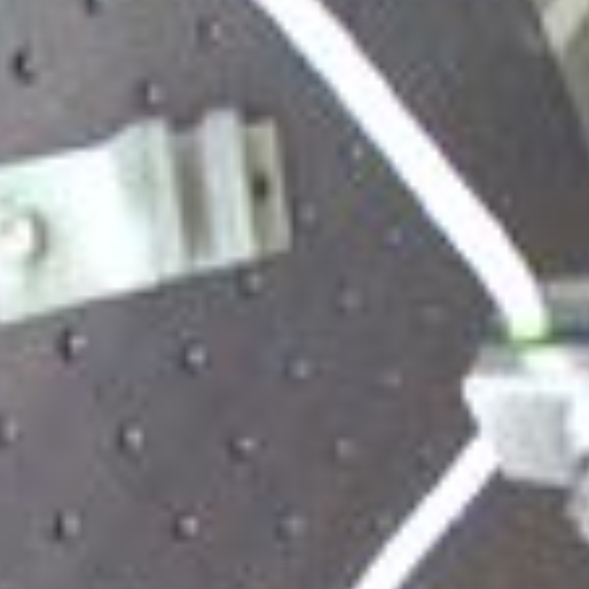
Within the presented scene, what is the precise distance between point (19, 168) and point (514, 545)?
0.666 ft

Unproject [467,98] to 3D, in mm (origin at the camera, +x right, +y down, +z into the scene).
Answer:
(62, -53, 288)

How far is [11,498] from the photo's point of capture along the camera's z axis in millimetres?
195

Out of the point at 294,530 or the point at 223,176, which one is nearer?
the point at 223,176

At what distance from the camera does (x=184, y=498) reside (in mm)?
222

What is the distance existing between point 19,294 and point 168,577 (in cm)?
7.0

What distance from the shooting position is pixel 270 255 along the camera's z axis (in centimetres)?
24.1

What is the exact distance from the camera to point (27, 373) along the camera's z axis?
7.83 inches

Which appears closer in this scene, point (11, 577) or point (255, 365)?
point (11, 577)

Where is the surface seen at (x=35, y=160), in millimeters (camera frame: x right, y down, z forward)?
(-65, -26, 201)

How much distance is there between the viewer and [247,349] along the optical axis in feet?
0.772

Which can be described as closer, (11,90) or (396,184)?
(11,90)

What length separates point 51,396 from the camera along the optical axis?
202 millimetres

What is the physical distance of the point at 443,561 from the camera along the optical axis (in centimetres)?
27.5

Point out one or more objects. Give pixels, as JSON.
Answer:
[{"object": "white cable", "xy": [349, 90]}]

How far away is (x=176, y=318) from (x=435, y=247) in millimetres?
99

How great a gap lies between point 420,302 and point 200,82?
94 mm

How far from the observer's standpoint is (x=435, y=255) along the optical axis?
27.8cm
